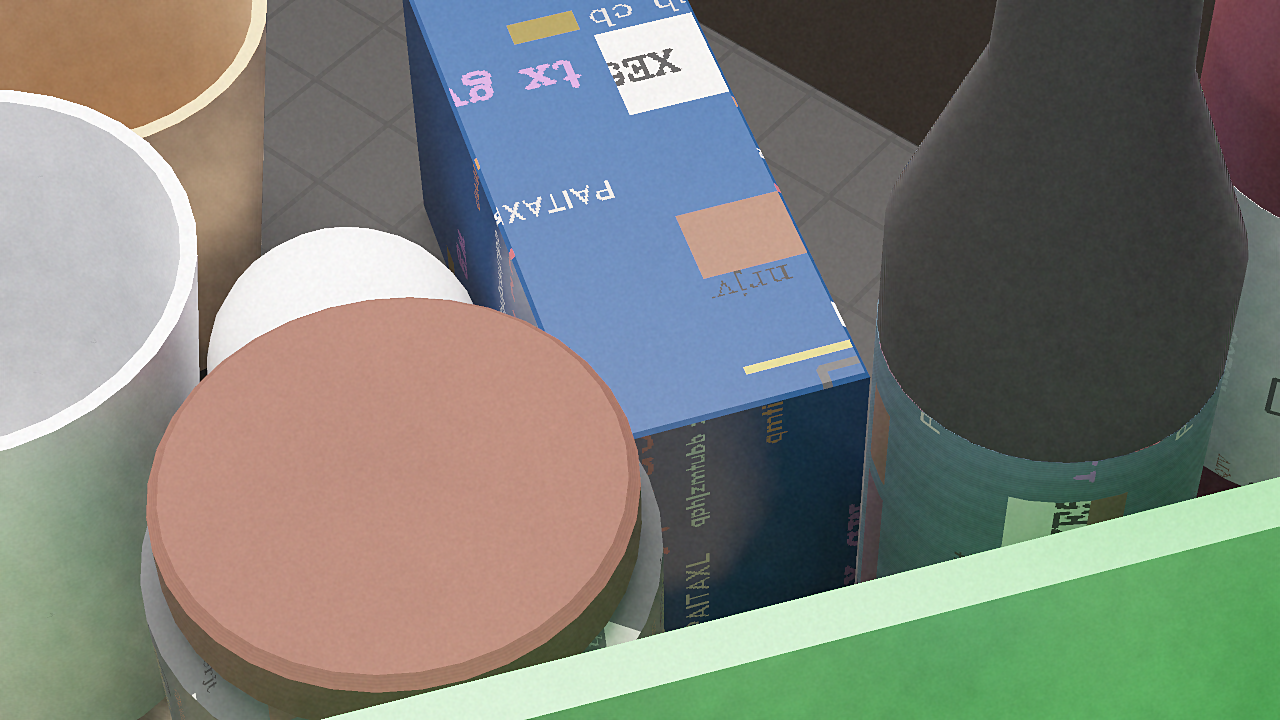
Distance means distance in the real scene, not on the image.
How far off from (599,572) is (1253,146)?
0.14 m

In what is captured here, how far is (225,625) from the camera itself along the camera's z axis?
1.525 feet

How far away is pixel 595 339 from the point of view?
0.55 m

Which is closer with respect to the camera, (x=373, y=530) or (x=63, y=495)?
(x=373, y=530)

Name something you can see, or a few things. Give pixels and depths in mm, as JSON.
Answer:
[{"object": "jar", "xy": [392, 514], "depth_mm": 478}]

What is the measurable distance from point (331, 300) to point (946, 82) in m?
0.49

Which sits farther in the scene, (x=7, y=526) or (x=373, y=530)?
(x=7, y=526)

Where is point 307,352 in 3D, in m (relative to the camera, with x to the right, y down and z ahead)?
(-0.057, -0.001, 0.501)

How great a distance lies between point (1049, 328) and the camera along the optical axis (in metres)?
0.46

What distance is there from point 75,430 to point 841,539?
0.542 feet

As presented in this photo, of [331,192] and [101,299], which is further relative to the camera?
[331,192]

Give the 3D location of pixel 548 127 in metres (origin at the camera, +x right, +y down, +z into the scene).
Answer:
(-0.019, -0.047, 0.587)

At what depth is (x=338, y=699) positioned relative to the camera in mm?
461

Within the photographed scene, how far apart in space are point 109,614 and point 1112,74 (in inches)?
8.87

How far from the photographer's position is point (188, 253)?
20.30 inches

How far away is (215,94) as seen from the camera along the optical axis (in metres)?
0.57

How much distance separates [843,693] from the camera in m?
0.46

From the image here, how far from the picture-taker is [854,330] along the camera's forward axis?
64.8cm
